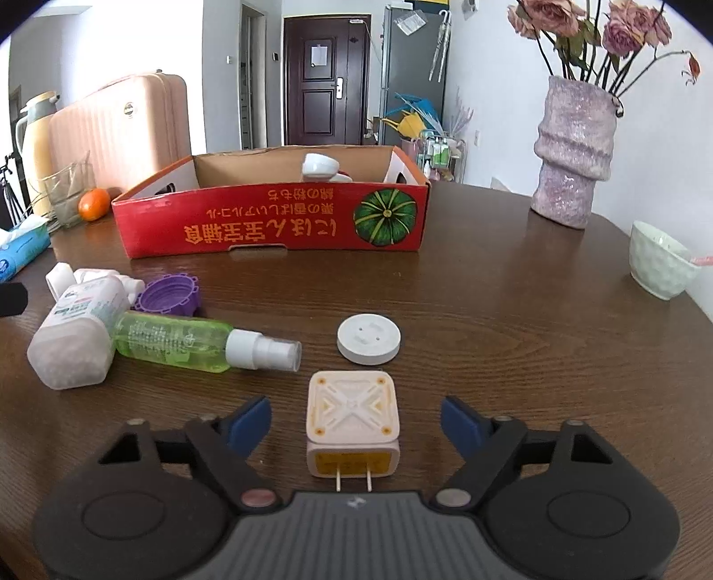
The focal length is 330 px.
how much farther is the red cardboard box @ (x=272, y=225) compared to the green spray bottle @ (x=178, y=341)
Use cm. Reply in plain English. -> 12.2cm more distance.
Say whether the white squarish bottle @ (x=75, y=338) sits closer to the lens than the spot at (x=429, y=52) does. -> yes
How much further from the lens than the white round disc @ (x=368, y=341) is the brown desk @ (x=490, y=321), in cm? Reply in plain English. -> Roughly 3.6cm.
Distance, the red cardboard box @ (x=272, y=225) to the green spray bottle @ (x=178, y=341), in cm? Reply in plain English. -> ~16.1cm
How far does the camera sit from the purple toothed cap @ (x=168, y=295), in cm? Reply in plain English. -> It's roughly 23.3cm from the lens.
Report the depth value at the cream square plug adapter @ (x=351, y=417). Use cm. Reply in plain English. -> About 13.7cm.
Which is the more faraway one, the spot at (x=503, y=390) or the spot at (x=504, y=265)? Reply in plain English. -> My answer is the spot at (x=504, y=265).
